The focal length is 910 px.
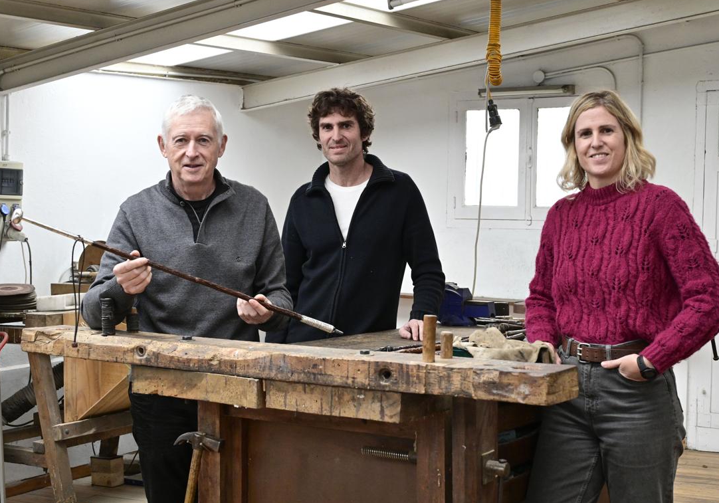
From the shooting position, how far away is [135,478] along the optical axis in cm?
509

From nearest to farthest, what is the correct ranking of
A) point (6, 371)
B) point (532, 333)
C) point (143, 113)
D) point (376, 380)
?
point (376, 380), point (532, 333), point (6, 371), point (143, 113)

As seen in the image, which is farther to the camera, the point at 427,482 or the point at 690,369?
the point at 690,369

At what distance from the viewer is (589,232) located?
231 centimetres

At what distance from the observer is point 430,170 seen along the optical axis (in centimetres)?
682

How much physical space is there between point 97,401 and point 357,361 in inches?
95.7

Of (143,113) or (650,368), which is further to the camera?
(143,113)

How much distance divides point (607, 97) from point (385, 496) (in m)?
1.17

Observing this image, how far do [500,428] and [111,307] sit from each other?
1143 millimetres

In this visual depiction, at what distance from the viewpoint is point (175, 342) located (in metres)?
2.48

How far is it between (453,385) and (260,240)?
3.38 feet

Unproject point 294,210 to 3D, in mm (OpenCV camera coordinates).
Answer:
(-246, -156, 3450)

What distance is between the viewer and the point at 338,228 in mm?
3340

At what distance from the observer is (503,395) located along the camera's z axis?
6.30 ft

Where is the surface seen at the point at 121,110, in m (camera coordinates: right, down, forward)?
(-1.61, -0.95, 6.15)

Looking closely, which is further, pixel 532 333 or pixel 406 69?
pixel 406 69

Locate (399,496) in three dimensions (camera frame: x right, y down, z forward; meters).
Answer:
(0.10, 0.61, 2.25)

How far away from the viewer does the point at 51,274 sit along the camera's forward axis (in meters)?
5.64

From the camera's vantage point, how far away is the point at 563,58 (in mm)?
6177

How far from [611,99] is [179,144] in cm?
124

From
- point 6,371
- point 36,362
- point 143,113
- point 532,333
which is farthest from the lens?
point 143,113

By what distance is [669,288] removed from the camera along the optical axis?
2.22m

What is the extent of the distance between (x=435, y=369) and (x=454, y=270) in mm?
4769
